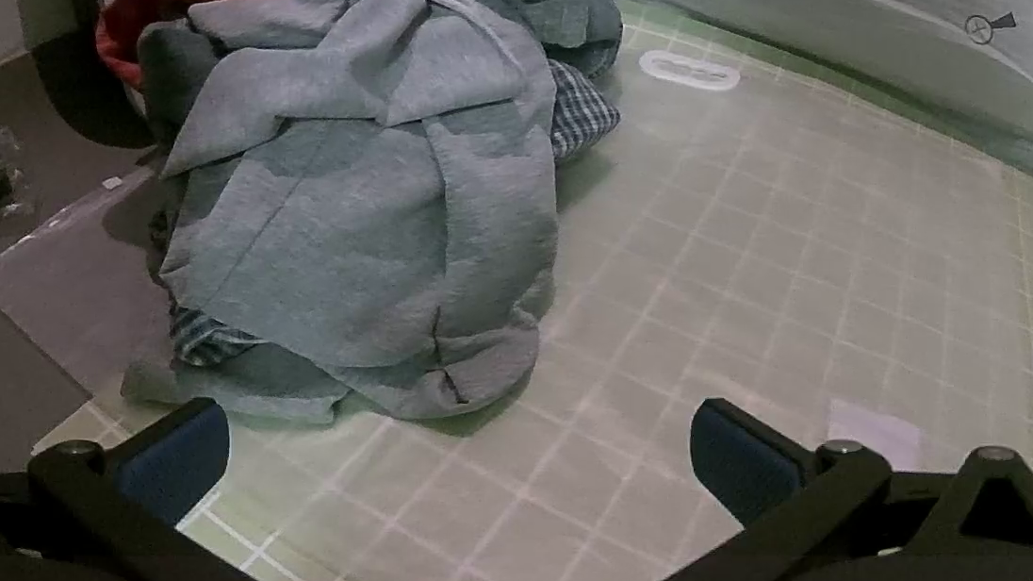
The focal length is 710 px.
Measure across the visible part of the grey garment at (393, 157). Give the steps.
Real span: about 19.4 cm
Edge pixels: (183, 123), (553, 184)
Span in pixels = sqrt((553 - 183)^2 + (184 - 123)^2) = 375 px
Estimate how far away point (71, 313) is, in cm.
39.0
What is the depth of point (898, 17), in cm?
53.2
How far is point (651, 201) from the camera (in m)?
0.488
